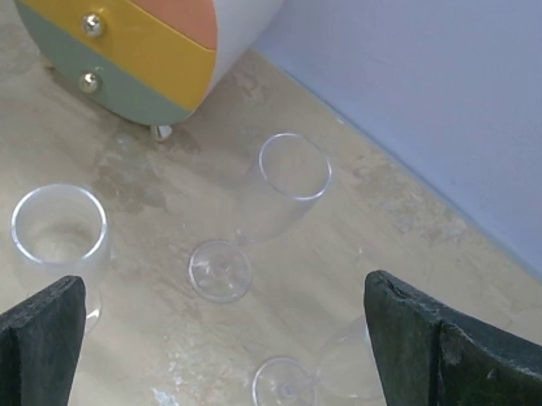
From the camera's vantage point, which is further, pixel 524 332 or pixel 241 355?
pixel 524 332

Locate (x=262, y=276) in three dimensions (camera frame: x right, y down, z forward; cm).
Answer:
(-1.0, 7.9, 54.5)

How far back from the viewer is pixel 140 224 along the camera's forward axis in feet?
1.721

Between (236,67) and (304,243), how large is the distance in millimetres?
255

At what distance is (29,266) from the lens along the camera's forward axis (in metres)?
0.301

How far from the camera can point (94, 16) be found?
1.466ft

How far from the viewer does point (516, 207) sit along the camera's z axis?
0.668 metres

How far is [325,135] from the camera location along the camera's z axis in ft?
2.199

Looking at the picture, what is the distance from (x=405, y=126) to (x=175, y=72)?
0.338m

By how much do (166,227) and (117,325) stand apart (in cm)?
11.7

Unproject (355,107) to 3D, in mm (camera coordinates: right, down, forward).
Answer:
(110, -127, 700)

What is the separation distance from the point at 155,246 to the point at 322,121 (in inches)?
11.33

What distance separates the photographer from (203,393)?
0.467 meters

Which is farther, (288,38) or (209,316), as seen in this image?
(288,38)

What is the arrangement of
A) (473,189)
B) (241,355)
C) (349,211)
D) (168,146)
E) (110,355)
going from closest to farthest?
(110,355) → (241,355) → (168,146) → (349,211) → (473,189)

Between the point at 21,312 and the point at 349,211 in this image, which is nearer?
the point at 21,312

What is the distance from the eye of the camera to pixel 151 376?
45.8 cm

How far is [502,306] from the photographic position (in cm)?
63.6

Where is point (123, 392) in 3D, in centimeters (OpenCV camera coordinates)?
(-13.3, 17.1, 44.3)

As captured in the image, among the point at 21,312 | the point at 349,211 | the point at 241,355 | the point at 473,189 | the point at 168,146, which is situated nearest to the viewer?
the point at 21,312

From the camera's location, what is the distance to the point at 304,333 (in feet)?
1.740

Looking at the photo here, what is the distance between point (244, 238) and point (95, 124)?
210 millimetres

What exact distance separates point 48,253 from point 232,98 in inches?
14.50
